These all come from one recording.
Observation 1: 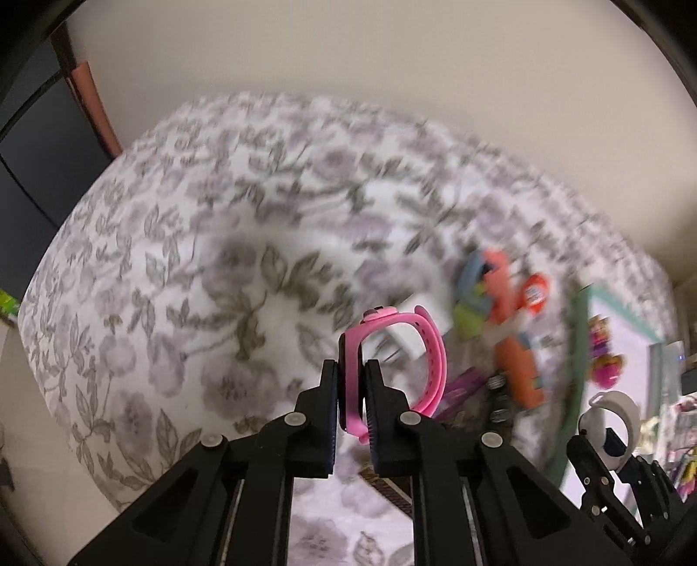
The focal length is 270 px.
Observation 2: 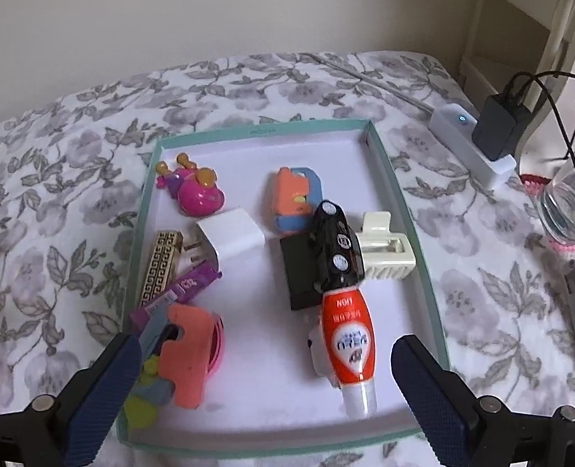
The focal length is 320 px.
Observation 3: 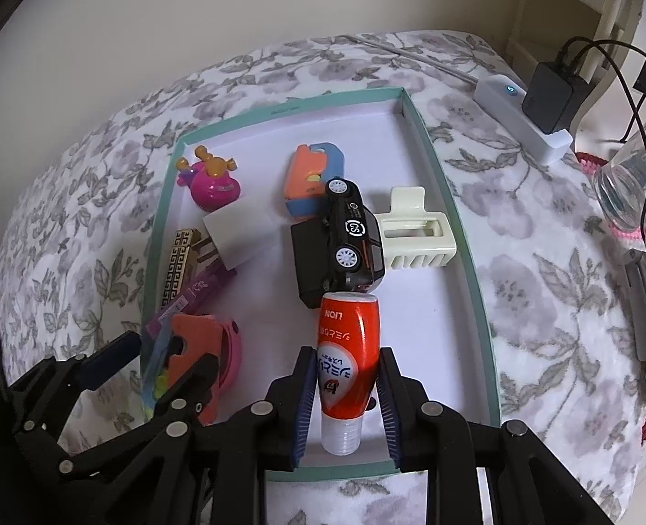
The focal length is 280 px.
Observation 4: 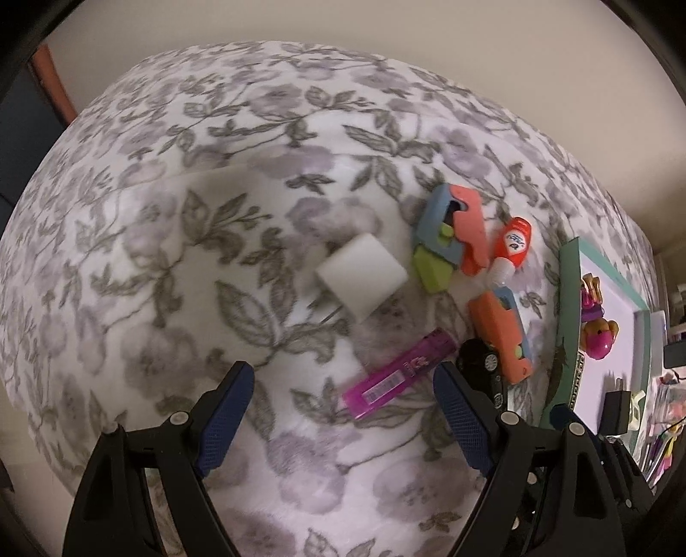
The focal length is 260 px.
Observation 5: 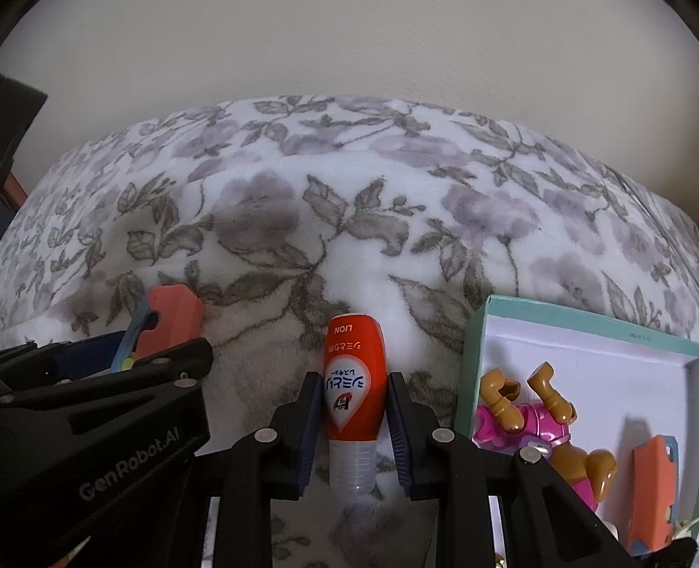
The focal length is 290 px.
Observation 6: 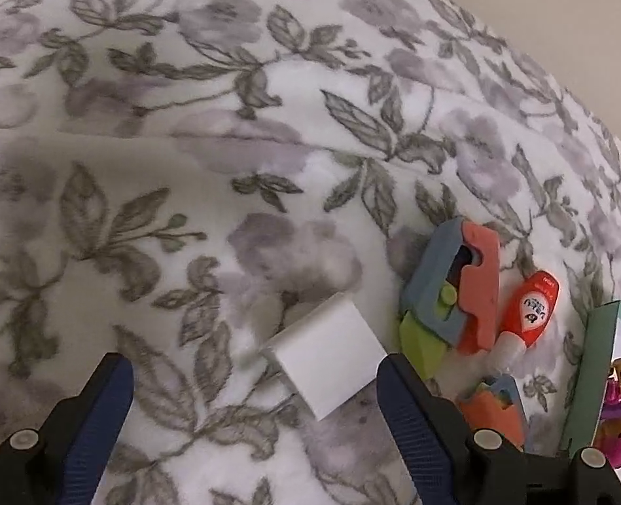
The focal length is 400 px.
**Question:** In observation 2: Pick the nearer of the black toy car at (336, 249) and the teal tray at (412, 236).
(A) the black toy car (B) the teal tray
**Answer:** A

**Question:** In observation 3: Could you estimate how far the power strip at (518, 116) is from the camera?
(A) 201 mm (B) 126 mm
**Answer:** A

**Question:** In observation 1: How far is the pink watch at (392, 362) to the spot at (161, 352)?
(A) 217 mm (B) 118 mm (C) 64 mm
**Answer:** A

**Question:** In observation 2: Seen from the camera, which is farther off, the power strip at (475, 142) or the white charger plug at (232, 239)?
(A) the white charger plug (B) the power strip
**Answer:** B

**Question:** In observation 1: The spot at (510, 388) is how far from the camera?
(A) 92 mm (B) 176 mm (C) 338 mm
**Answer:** B

